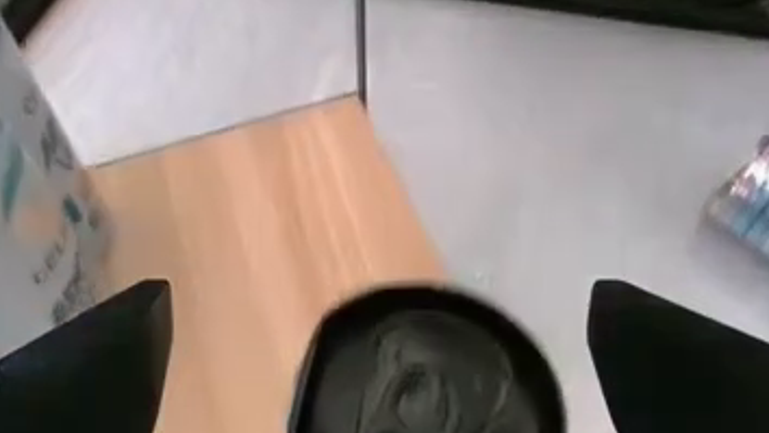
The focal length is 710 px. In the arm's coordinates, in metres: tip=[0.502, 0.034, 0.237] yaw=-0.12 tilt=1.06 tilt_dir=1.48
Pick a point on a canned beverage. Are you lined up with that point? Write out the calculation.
Canned beverage: pixel (426, 416)
Going straight down, the gripper lands at: (373, 398)
Offset right in the image: about 0.010 m
Offset up in the image: about -0.004 m
Image right, in the arm's axes = (cos(yaw), sin(yaw)) = (cos(-0.12), sin(-0.12)) = (0.993, -0.120)
Image up, in the arm's axes = (-sin(yaw), cos(yaw)) = (0.120, 0.993)
Move = offset right * image right + offset up * image up = 0.010 * (0.993, -0.120) + (-0.004) * (0.120, 0.993) = (0.009, -0.005) m
New position = tip + move = (0.502, 0.034) + (0.009, -0.005) = (0.511, 0.029) m
Length of the move = sqrt(0.009^2 + (-0.005)^2) = 0.010 m
Lined up (within 0.02 m)? 0.010 < 0.02, so yes
